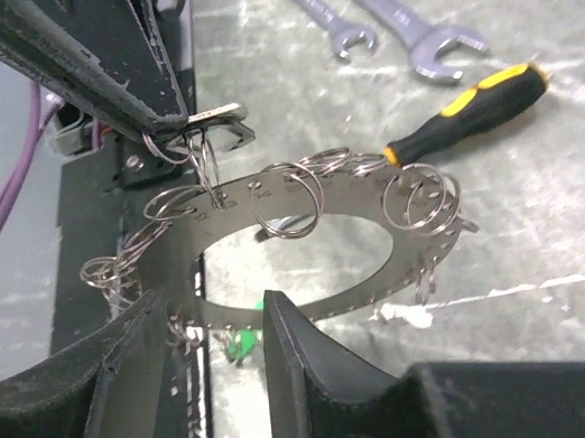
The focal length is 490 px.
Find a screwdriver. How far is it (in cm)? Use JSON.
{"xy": [467, 112], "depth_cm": 29.2}
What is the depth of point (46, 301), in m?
0.369
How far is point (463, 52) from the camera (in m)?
0.340
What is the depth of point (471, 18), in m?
0.352
